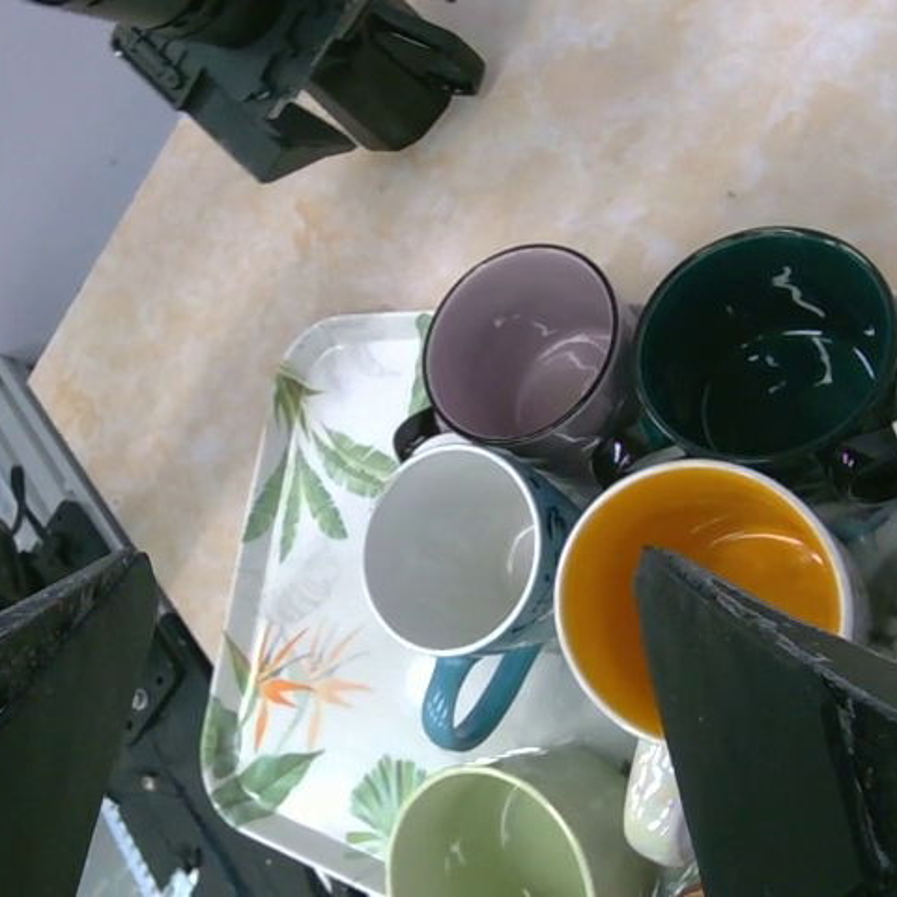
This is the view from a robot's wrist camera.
Q: Which direction, right or left, would you tug the dark green mug at (x=768, y=318) to get it farther from the middle of the image?
A: Right.
Q: If the photo were flipped vertically, which side would the orange-lined mug at (x=703, y=509) be on, left or right?
A: Right.
Q: If the items were listed from top to bottom as they appear in the image, would the orange-lined mug at (x=703, y=509) come before the dark green mug at (x=768, y=318)?
A: No.
Q: Suppose two copies of the dark green mug at (x=768, y=318) slid sideways at the same speed in opposite directions. Which way, left or right, is the one that exits the photo first going?
A: Right.
Q: If the next step is grabbing the orange-lined mug at (x=703, y=509), which way, right or left in the camera image, should the gripper head?
A: Right.
